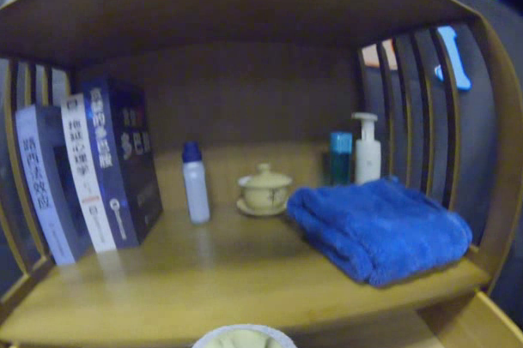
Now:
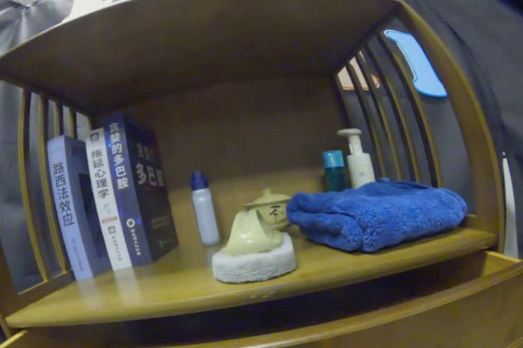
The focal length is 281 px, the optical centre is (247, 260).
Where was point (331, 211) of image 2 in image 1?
[343, 232]
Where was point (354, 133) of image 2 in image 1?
[369, 118]
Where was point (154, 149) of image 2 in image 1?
[141, 111]
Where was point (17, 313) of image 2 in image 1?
[5, 325]
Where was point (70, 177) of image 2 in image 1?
[44, 154]
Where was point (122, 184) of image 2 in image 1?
[104, 161]
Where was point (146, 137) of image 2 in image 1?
[133, 99]
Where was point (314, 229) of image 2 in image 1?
[319, 239]
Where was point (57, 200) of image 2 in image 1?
[29, 179]
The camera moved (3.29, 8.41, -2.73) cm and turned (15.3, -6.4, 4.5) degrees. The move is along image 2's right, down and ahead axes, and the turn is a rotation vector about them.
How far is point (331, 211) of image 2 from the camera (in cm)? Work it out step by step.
In image 1: (343, 232)
Lens distortion: too large to triangulate
Depth by eye ≈ 27.4 cm
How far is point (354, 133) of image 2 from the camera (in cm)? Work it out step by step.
In image 1: (369, 118)
Lens distortion: too large to triangulate
Depth by eye ≈ 42.3 cm
